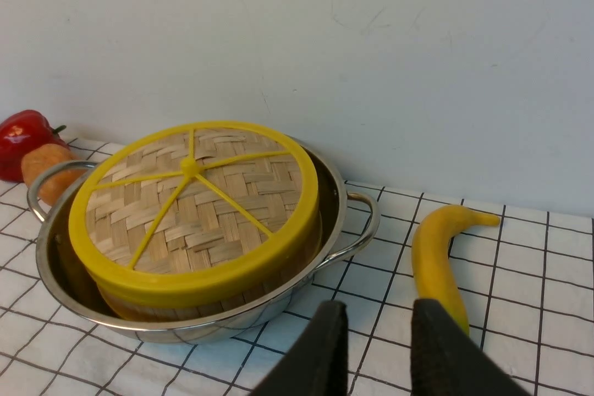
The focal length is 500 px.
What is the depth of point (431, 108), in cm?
53.4
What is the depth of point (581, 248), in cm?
52.8
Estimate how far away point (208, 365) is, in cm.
42.9
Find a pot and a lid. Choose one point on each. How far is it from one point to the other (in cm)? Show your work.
Pot: at (69, 284), depth ≈ 42.0 cm
Lid: at (194, 209), depth ≈ 42.8 cm
Gap across the image ≈ 11.9 cm
Depth gap = 42.8 - 42.0 = 0.8 cm
Distance = √(gap across the image² + depth gap²) = √(11.9² + 0.8²) = 11.9 cm
